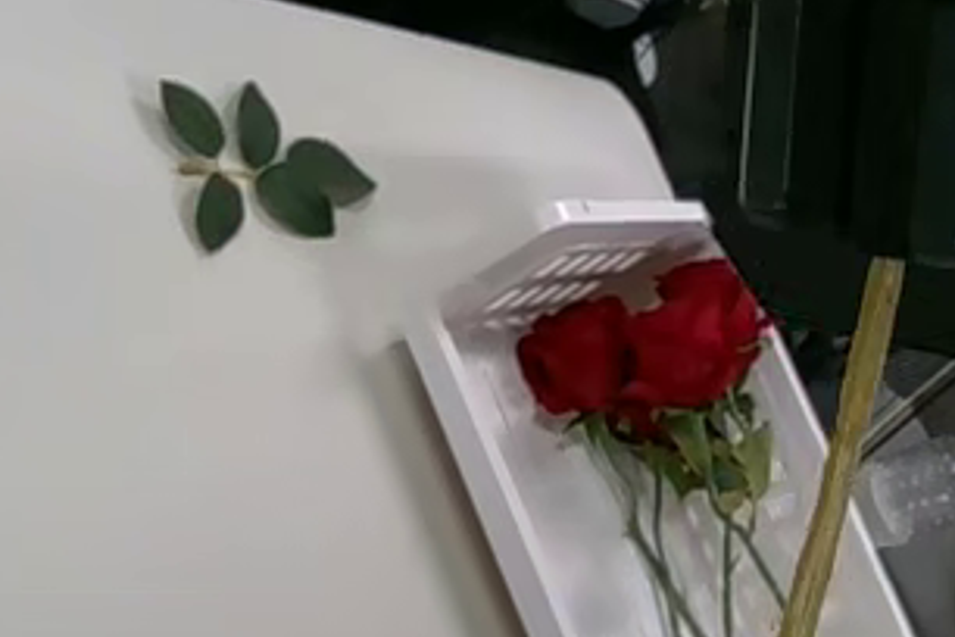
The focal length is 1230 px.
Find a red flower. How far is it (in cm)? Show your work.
Position in the image: (582, 354)
Endpoints: (574, 304), (574, 413)
Span in pixels = 413 - 304 = 109 px
True span ≈ 6.6 cm
Depth = focal length * true span / span in pixels = 1230 * 6.6 / 109 = 74.5 cm
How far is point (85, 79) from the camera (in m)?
0.583
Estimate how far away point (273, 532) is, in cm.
55.9
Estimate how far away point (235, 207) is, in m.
0.621
